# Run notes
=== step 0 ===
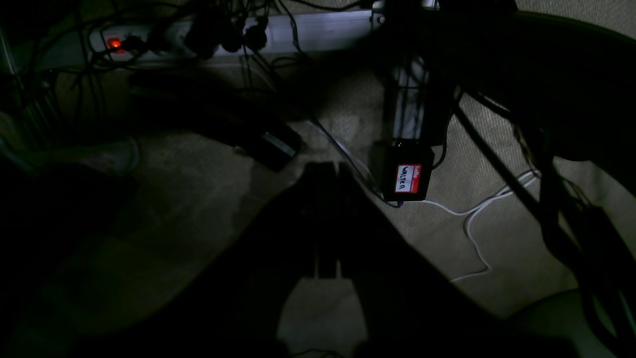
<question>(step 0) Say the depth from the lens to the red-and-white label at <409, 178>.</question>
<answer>Approximately 59.8 centimeters.</answer>
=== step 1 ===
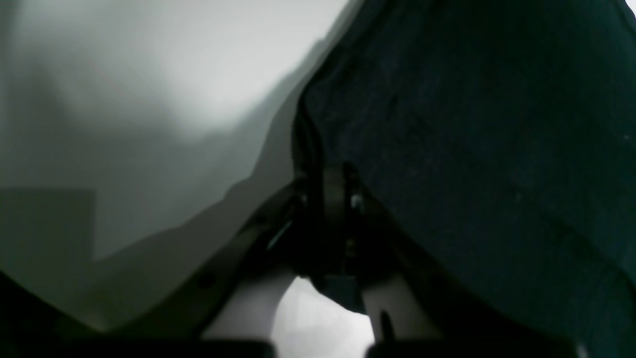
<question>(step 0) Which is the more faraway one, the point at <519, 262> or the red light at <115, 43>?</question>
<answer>the point at <519, 262></answer>
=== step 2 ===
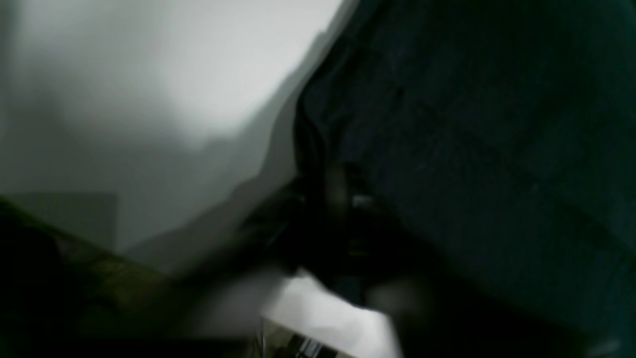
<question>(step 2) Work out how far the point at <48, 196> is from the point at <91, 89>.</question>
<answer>It's about 4.6 centimeters.</answer>
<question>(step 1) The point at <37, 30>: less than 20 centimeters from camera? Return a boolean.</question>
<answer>true</answer>
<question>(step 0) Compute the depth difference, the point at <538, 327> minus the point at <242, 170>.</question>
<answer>It's 24.4 centimeters farther away.</answer>
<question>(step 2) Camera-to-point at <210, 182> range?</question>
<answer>The point at <210, 182> sits about 12.2 centimeters away.</answer>
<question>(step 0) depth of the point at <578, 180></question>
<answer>Looks like 68.9 centimeters.</answer>
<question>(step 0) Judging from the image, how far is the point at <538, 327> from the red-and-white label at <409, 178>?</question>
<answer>They're about 79.3 centimeters apart.</answer>
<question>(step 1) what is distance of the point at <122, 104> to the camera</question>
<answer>The depth is 11.2 centimeters.</answer>
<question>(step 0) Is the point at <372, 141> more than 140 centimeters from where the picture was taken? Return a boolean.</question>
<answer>false</answer>
